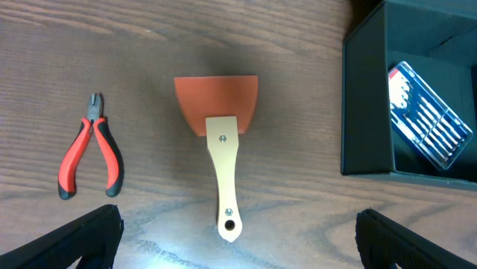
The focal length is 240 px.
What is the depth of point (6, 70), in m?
0.26
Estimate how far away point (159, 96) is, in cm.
27.4
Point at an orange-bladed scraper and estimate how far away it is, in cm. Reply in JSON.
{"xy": [218, 98], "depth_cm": 27.4}
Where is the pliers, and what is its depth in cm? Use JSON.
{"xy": [95, 120], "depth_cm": 24.9}
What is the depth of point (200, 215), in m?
0.26
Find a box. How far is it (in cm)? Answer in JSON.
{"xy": [419, 32], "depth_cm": 28.9}
